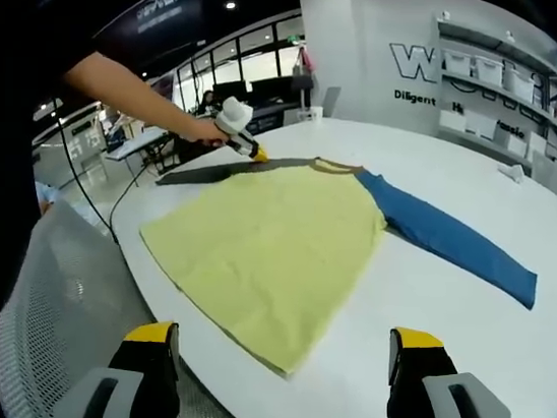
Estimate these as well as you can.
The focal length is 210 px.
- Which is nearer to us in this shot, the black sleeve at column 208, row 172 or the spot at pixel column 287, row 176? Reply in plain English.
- Out of the black sleeve at column 208, row 172 and the spot at pixel column 287, row 176, closest to the camera is the spot at pixel column 287, row 176.
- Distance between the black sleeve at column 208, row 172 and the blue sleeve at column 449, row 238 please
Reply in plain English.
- distance from the black sleeve at column 208, row 172 to the blue sleeve at column 449, row 238 is roughly 22.4 in
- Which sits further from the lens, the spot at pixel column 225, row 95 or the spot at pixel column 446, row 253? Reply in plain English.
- Depth comparison of the spot at pixel column 446, row 253 and the spot at pixel column 225, row 95: the farther is the spot at pixel column 225, row 95.
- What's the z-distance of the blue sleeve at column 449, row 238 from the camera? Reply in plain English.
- The distance between the lens and the blue sleeve at column 449, row 238 is 9.8 in.
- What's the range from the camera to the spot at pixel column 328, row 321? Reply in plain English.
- Looking through the camera, the spot at pixel column 328, row 321 is about 7.1 in away.
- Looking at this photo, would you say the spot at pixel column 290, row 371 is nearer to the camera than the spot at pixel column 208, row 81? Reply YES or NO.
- YES
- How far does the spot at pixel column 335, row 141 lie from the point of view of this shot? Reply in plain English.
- Looking through the camera, the spot at pixel column 335, row 141 is about 27.5 in away.
